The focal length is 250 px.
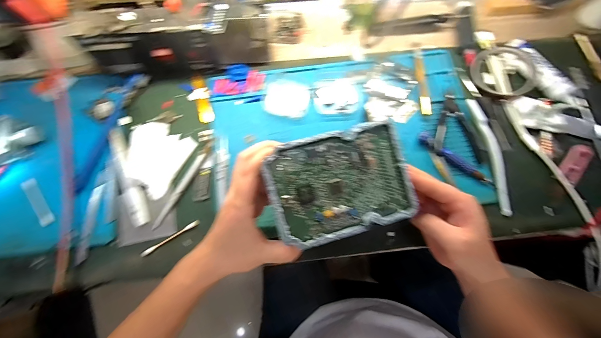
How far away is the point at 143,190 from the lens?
1.107ft

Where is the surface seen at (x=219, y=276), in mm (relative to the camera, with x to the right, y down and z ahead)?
(-83, 111, 260)

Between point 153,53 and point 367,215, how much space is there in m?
0.34

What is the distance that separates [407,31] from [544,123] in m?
0.24

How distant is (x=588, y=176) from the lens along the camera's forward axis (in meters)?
0.37

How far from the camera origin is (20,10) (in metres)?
0.23

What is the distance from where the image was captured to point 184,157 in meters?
0.35

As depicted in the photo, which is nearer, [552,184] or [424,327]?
[552,184]

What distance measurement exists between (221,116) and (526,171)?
1.452 ft

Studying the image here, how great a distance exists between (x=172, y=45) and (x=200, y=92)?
2.79 inches

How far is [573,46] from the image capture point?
16.01 inches

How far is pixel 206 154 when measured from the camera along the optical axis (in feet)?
1.15

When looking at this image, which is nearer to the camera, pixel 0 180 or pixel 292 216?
pixel 292 216

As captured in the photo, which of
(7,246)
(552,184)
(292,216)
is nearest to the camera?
(292,216)

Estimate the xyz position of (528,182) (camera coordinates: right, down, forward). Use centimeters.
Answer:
(31.5, 1.9, 34.9)

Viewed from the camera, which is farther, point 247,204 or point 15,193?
point 15,193

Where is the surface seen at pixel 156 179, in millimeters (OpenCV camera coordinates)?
(-195, 14, 342)

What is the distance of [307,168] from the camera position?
0.25m

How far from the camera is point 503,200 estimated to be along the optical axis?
1.111ft

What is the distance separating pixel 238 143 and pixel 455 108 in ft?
1.05

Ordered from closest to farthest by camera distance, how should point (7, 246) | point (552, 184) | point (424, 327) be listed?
point (7, 246) → point (552, 184) → point (424, 327)

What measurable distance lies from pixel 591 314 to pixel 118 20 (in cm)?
97.6

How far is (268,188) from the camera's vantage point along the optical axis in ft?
0.77
